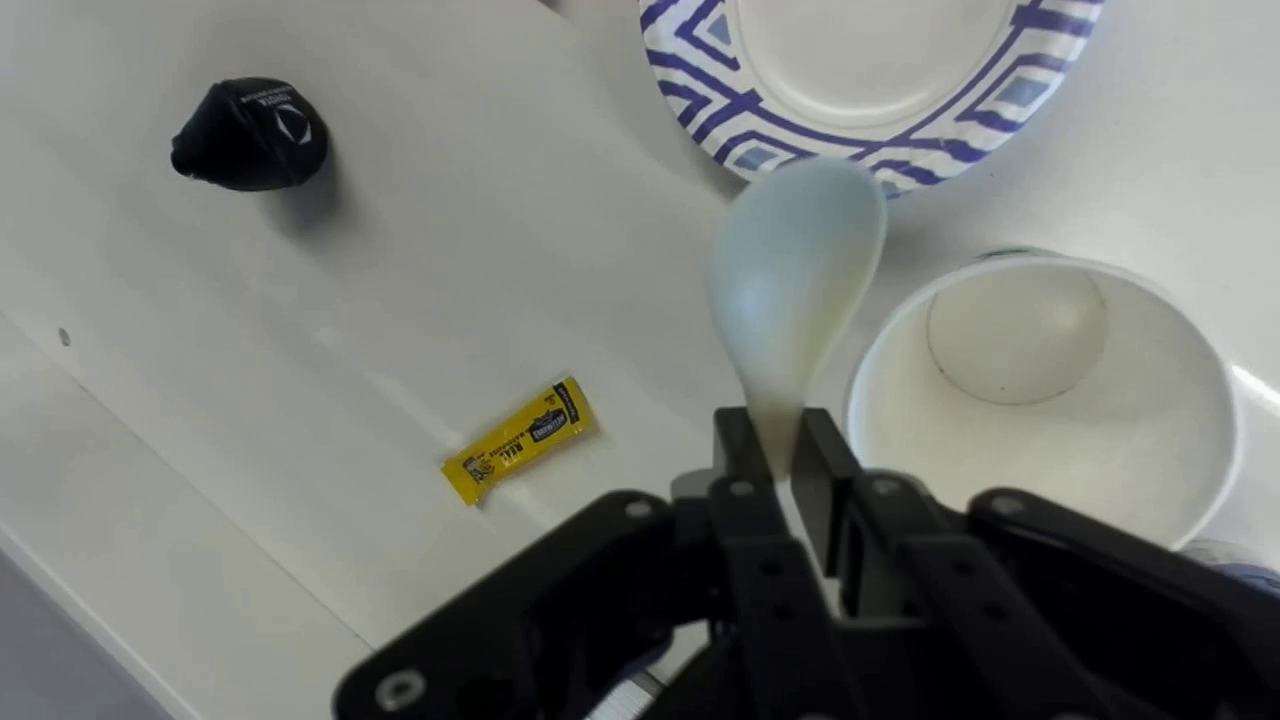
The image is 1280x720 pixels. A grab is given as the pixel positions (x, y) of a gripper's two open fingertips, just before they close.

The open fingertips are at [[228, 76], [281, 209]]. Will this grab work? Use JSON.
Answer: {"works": true}

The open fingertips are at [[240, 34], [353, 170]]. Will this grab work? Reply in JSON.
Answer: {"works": false, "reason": "slips"}

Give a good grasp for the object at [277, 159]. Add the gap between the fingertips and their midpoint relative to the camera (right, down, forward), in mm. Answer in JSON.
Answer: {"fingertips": [[248, 56], [276, 210]], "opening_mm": 75, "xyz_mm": [-194, -116, 372]}

